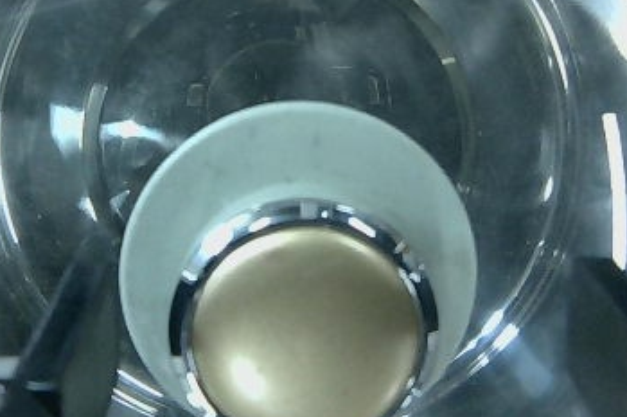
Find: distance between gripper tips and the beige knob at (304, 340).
2.5 cm, roughly.
